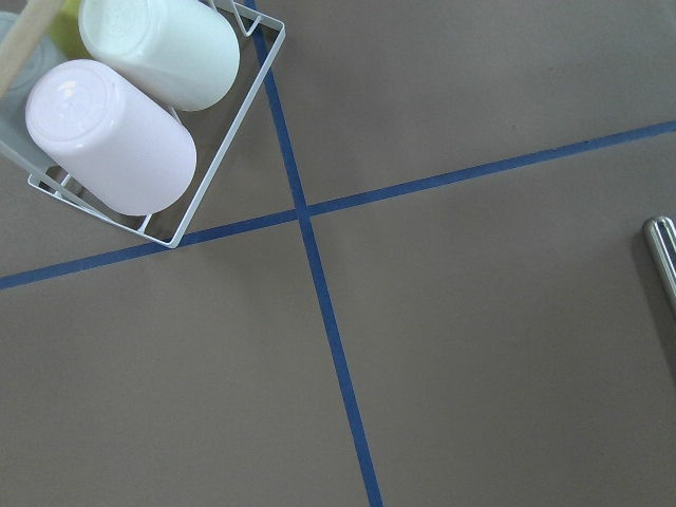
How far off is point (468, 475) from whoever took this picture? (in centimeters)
38.2 centimeters
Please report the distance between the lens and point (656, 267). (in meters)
0.418 meters
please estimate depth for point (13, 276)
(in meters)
0.401 meters
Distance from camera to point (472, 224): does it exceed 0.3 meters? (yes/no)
yes
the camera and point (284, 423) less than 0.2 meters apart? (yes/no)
no
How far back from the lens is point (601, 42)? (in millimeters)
467 millimeters
